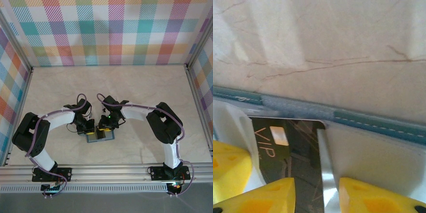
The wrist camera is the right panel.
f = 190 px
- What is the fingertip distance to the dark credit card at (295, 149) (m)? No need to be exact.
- about 0.02 m
